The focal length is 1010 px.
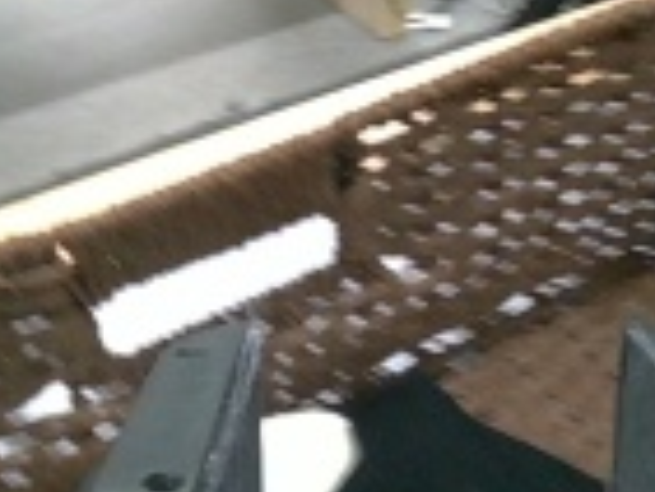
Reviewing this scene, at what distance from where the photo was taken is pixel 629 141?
36.0 centimetres

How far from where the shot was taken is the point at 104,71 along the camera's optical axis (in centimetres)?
178.4

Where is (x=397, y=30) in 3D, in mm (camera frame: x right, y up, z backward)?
(124, 376, -1827)

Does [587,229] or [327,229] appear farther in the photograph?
[587,229]

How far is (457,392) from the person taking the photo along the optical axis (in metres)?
0.352

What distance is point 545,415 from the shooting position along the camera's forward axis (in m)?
0.344

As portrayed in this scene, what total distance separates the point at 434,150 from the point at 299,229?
4.9cm

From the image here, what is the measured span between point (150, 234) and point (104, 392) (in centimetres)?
5.1

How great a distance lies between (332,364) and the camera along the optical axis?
13.05 inches

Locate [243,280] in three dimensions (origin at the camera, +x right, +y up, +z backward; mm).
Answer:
(-25, -11, -299)

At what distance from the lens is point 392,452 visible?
11.03 inches

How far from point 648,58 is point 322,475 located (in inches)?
6.93

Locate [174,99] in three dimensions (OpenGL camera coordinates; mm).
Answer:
(-254, 238, -1708)

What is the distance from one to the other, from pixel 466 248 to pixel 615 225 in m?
0.073

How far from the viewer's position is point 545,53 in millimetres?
320

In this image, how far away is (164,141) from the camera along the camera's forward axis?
1616mm

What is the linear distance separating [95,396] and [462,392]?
131 mm

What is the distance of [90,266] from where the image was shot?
267mm

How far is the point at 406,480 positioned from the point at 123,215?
0.345 ft
